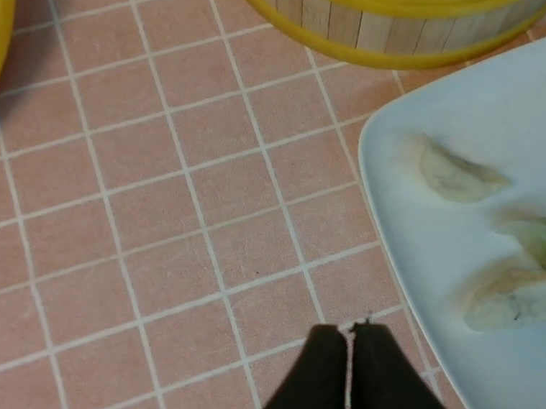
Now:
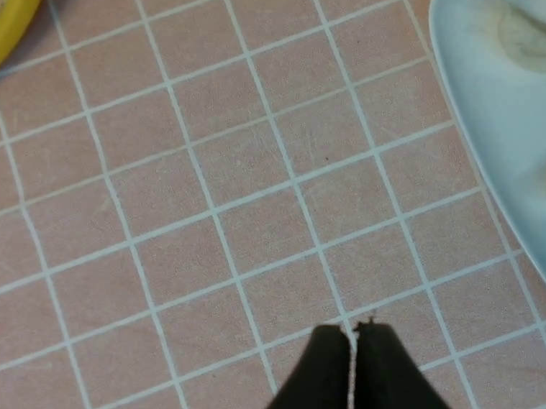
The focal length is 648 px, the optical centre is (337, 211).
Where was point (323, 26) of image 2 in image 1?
[260, 148]
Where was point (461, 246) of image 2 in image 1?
hidden
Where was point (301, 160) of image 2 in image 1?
[231, 273]
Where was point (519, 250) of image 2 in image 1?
[437, 368]
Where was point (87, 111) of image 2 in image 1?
[20, 217]
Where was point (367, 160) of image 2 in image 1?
[297, 275]
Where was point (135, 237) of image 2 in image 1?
[56, 346]
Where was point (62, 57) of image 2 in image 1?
[0, 164]
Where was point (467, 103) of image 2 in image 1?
[392, 226]
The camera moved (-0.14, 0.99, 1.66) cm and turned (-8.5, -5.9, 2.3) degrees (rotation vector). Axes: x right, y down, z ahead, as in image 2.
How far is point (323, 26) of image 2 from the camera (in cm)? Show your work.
Same point in image 1: (260, 148)
Lens distortion: small
With the camera's turn undone = (260, 148) rotated by (8.5, 5.9, -2.3) degrees = (322, 51)
Parallax in y = 51 − 26 = 25 px
Pixels from centre = 51 − 211 = -160 px
Depth = (focal length × move down − pixels from centre × move ahead) ÷ parallax = (648 × 0.99 − (-160) × 1.66) ÷ 25 = (641.52 − (-265.6)) ÷ 25 = 907.12 ÷ 25 = 36.3 cm
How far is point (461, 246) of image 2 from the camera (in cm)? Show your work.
Same point in image 1: hidden, so can't triangulate
Depth ≈ 34.9 cm
